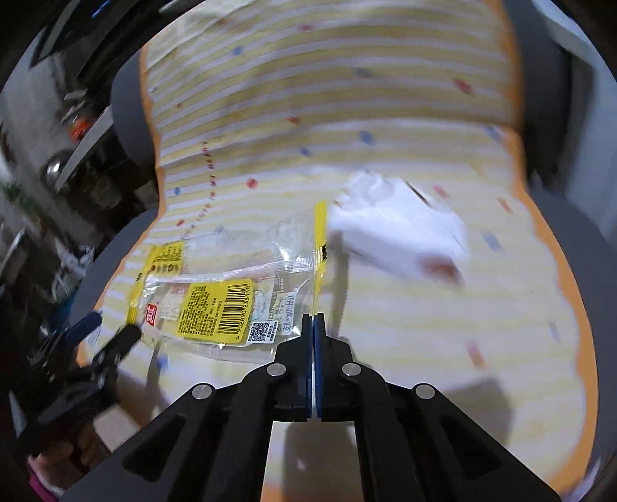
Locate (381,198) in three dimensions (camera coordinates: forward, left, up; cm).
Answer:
(23.0, -7.2, 6.6)

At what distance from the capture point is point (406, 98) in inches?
8.18

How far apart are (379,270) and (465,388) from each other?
10.9cm

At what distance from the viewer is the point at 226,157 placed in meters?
0.314

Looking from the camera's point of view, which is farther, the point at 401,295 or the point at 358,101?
the point at 358,101

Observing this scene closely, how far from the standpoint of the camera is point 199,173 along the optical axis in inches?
13.42

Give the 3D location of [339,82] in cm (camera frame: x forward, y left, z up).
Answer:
(21.2, -3.2, 20.4)

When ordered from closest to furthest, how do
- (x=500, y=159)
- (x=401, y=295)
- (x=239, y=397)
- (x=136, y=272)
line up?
(x=239, y=397) < (x=401, y=295) < (x=500, y=159) < (x=136, y=272)

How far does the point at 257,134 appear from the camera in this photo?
27.8cm

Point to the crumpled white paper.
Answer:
(397, 232)

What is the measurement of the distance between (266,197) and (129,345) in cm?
23.1

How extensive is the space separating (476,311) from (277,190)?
0.863 feet

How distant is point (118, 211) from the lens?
1072mm

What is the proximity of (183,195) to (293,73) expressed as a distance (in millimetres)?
274

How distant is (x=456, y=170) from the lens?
236 mm

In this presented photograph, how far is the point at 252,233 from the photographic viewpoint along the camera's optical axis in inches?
9.11

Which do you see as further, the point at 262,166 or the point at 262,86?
the point at 262,166

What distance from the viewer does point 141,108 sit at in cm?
29.5

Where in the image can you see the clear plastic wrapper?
(231, 286)
